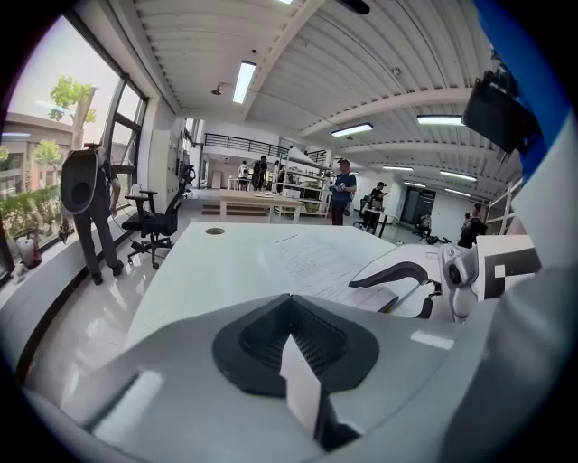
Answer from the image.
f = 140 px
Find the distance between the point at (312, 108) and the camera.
2475 millimetres
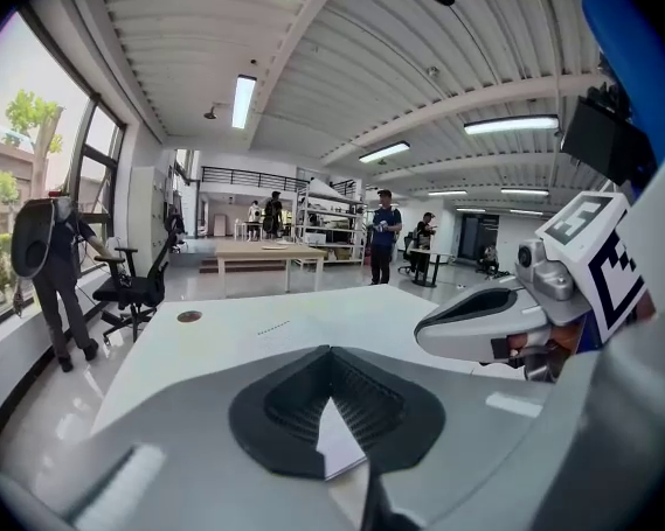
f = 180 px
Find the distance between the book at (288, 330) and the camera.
361 millimetres
